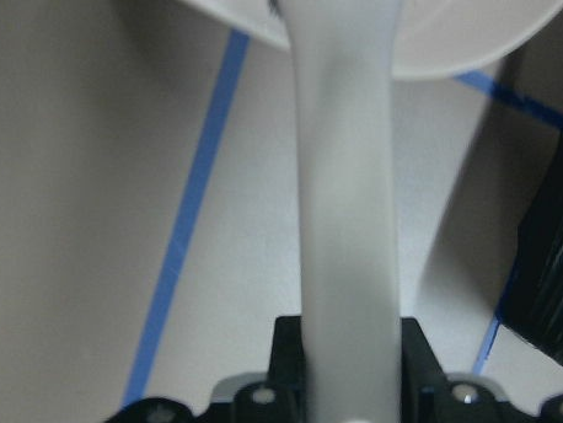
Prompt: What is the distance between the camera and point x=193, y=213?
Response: Its depth is about 10.7 inches.

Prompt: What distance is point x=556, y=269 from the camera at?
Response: I'd say 13.8 inches.

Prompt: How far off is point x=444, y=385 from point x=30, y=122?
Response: Around 7.5 inches, point to point.

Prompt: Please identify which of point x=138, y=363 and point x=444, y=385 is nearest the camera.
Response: Point x=444, y=385, it seems.

